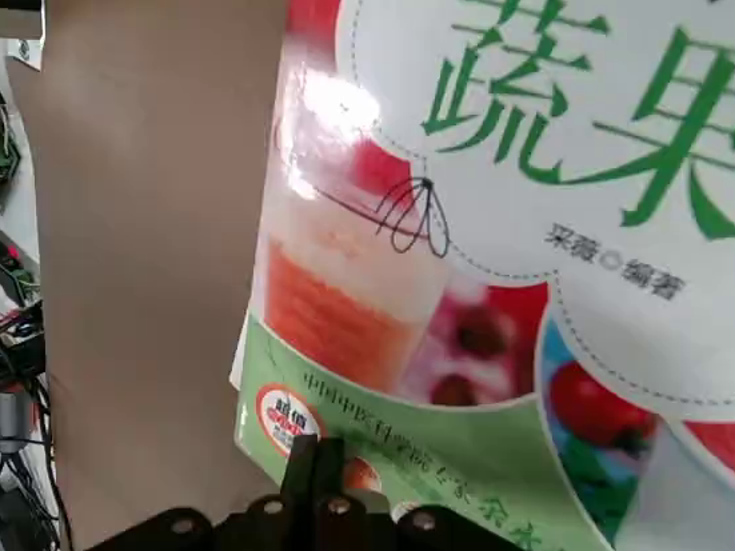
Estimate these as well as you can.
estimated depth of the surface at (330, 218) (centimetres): 13.0
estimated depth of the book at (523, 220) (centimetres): 10.2
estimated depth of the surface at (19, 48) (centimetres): 27.9
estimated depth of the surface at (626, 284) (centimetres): 9.5
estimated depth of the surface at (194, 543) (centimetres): 9.8
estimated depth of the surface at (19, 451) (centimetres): 53.0
